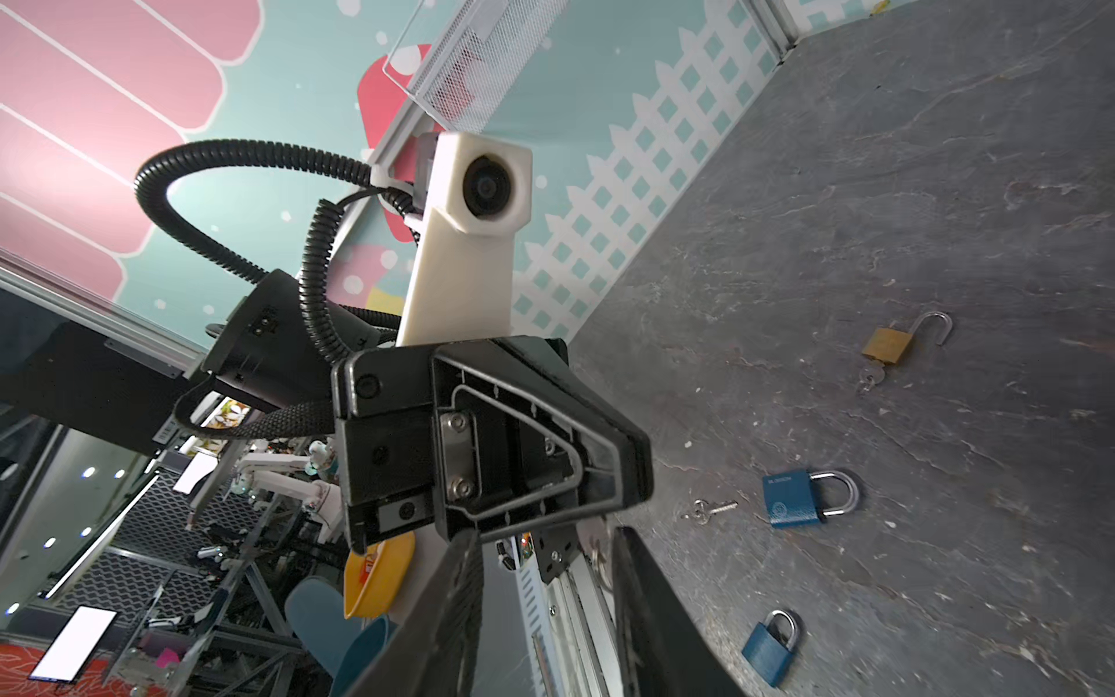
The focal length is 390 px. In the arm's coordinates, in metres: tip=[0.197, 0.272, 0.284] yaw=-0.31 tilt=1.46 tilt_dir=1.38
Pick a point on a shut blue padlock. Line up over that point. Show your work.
Shut blue padlock: pixel (791, 498)
Spot straight below the gripper: below the picture
Error right in the picture ≈ 0.000 m
Error up in the picture ≈ 0.123 m
Picture right, in the arm's axes = (cos(yaw), sin(yaw)) = (cos(-0.31), sin(-0.31)) = (0.952, -0.305)
Picture up, in the arm's axes = (-sin(yaw), cos(yaw)) = (0.305, 0.952)
Move = error right * picture right + error up * picture up = 0.000 * (0.952, -0.305) + 0.123 * (0.305, 0.952) = (0.038, 0.117) m
Goal = tip + move = (0.197, 0.272) + (0.038, 0.117) = (0.235, 0.389) m
Length of the move = sqrt(0.038^2 + 0.117^2) = 0.123 m
Lined up already (within 0.02 m)? 0.123 >= 0.02, so no
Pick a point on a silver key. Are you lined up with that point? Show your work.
Silver key: pixel (702, 512)
Spot straight below the gripper: below the picture
Error right in the picture ≈ -0.079 m
Error up in the picture ≈ 0.153 m
Picture right, in the arm's axes = (cos(yaw), sin(yaw)) = (cos(-0.31), sin(-0.31)) = (0.952, -0.305)
Picture up, in the arm's axes = (-sin(yaw), cos(yaw)) = (0.305, 0.952)
Move = error right * picture right + error up * picture up = -0.079 * (0.952, -0.305) + 0.153 * (0.305, 0.952) = (-0.029, 0.170) m
Goal = tip + move = (0.197, 0.272) + (-0.029, 0.170) = (0.168, 0.442) m
Length of the move = sqrt((-0.029)^2 + 0.170^2) = 0.172 m
Lined up (within 0.02 m)? 0.172 >= 0.02, so no
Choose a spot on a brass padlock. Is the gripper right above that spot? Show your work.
Brass padlock: pixel (884, 348)
Spot straight below the gripper: below the picture
Error right in the picture ≈ 0.114 m
Error up in the picture ≈ 0.190 m
Picture right, in the arm's axes = (cos(yaw), sin(yaw)) = (cos(-0.31), sin(-0.31)) = (0.952, -0.305)
Picture up, in the arm's axes = (-sin(yaw), cos(yaw)) = (0.305, 0.952)
Move = error right * picture right + error up * picture up = 0.114 * (0.952, -0.305) + 0.190 * (0.305, 0.952) = (0.166, 0.146) m
Goal = tip + move = (0.197, 0.272) + (0.166, 0.146) = (0.363, 0.418) m
Length of the move = sqrt(0.166^2 + 0.146^2) = 0.221 m
Lined up (within 0.02 m)? 0.221 >= 0.02, so no
